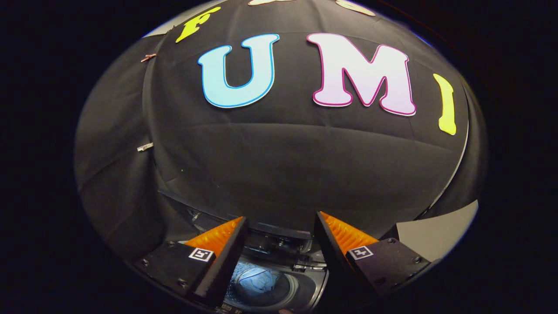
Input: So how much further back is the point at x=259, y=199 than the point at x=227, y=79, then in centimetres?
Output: 24.5 cm
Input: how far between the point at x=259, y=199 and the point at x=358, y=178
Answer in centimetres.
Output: 43.6 cm
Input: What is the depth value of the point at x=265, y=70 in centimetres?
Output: 35.3 cm
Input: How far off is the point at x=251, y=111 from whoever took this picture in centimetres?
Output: 43.4 cm
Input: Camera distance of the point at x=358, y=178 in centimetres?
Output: 45.6 cm
